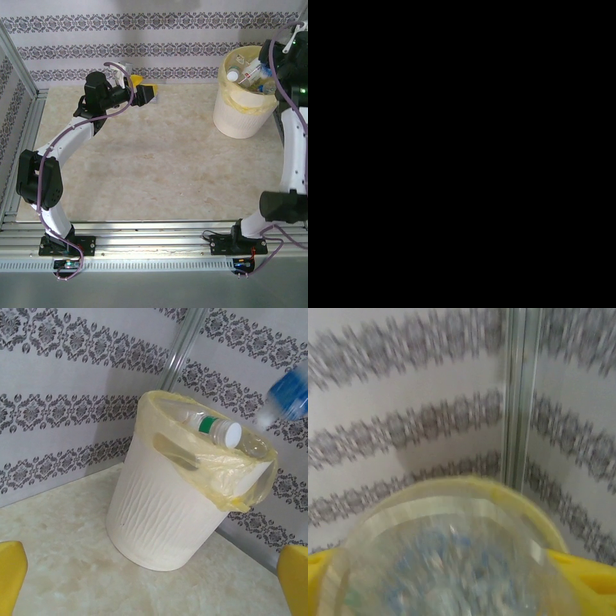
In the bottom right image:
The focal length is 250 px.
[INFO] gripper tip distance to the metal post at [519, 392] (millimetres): 402
